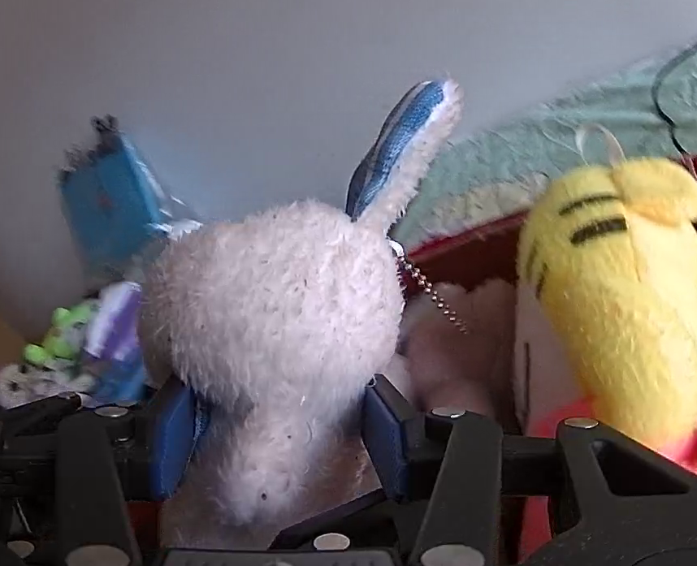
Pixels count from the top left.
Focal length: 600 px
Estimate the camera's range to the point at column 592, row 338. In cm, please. Roughly 13.6 cm from the viewpoint.
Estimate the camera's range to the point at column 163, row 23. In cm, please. Roughly 73.5 cm from the viewpoint.
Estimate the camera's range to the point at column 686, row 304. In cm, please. Roughly 14.4 cm from the viewpoint.
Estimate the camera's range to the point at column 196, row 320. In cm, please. Roughly 12.0 cm from the viewpoint.
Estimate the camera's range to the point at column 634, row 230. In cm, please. Roughly 15.4 cm from the viewpoint.
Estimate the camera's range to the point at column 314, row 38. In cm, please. Roughly 68.2 cm from the viewpoint.
